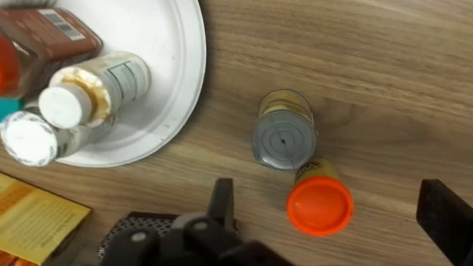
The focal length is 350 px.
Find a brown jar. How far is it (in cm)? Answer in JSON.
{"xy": [19, 44], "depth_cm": 20.8}
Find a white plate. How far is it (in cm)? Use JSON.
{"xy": [137, 5], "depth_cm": 27.2}
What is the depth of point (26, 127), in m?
0.228
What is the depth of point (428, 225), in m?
0.150
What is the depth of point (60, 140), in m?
0.233
